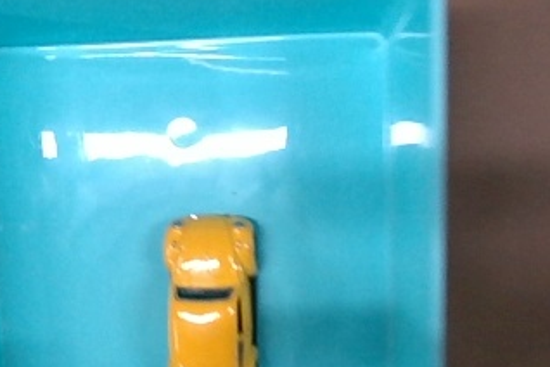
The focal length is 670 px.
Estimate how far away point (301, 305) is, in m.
0.367
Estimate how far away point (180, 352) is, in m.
0.341
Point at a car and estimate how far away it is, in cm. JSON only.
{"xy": [208, 312], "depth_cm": 33.7}
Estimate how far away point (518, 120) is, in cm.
34.8
